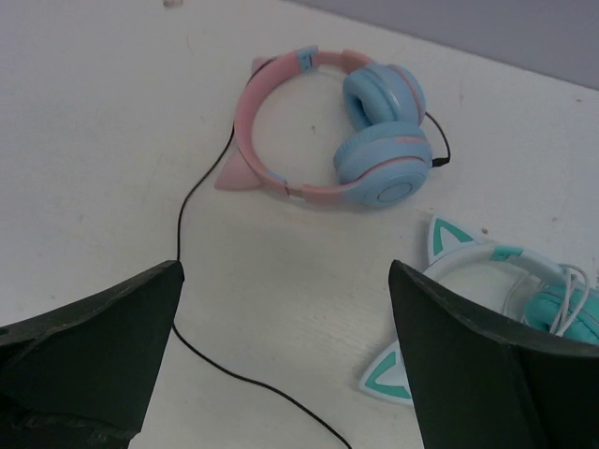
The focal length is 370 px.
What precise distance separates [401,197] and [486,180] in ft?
0.354

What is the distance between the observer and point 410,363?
125mm

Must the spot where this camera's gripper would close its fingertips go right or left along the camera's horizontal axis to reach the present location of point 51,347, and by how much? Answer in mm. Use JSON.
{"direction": "left", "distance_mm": 44}

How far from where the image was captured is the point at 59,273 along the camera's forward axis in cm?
35.3

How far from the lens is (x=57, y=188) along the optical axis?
0.382 metres

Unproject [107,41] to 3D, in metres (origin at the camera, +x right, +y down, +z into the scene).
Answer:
(-0.238, -0.233, 0.448)

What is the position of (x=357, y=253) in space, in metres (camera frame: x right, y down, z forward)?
(0.056, 0.022, 0.357)

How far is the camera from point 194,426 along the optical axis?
30.8 cm

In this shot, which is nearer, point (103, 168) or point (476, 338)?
point (476, 338)

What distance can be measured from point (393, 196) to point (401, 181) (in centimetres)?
2.5

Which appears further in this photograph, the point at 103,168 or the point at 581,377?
the point at 103,168

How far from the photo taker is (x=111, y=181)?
0.384m

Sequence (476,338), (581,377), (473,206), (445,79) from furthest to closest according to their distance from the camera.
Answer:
(445,79), (473,206), (476,338), (581,377)

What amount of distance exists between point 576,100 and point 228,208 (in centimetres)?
40.9

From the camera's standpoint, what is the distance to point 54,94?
1.384ft

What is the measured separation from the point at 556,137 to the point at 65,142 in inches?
21.30

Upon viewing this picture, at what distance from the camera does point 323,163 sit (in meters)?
0.389

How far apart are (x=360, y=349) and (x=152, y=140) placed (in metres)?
0.307

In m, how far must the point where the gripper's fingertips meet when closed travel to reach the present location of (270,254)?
0.209

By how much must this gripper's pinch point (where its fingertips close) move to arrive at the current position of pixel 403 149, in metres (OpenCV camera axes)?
(0.094, -0.084, 0.158)

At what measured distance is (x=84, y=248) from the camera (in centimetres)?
36.1

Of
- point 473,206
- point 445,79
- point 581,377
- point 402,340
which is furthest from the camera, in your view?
point 445,79

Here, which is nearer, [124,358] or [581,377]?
[581,377]

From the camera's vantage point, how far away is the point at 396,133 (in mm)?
312

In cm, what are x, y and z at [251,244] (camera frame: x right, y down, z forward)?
(-4.8, 1.4, 36.1)

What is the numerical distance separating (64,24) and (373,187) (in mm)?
447

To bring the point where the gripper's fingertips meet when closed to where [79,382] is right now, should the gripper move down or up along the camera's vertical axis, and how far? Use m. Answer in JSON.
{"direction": "down", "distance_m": 0.018}
